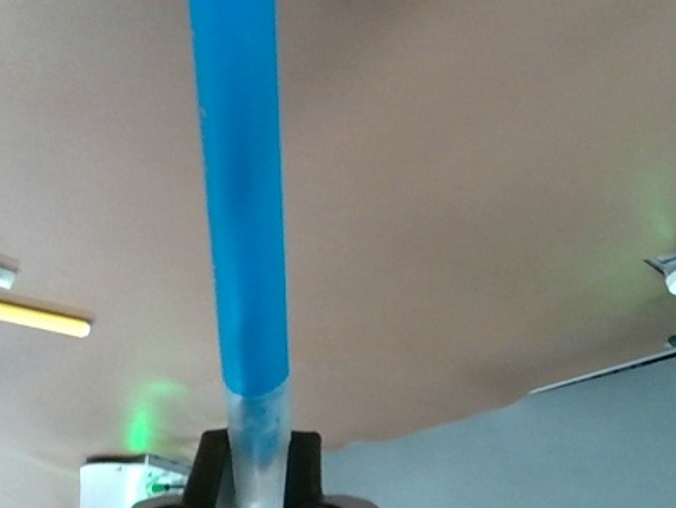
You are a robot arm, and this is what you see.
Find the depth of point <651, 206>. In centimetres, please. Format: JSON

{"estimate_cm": 48.2}

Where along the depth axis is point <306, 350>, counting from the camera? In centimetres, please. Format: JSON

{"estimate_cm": 70.2}

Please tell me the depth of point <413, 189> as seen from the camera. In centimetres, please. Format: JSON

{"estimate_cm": 46.3}

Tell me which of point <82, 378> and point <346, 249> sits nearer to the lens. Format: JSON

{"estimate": "point <346, 249>"}

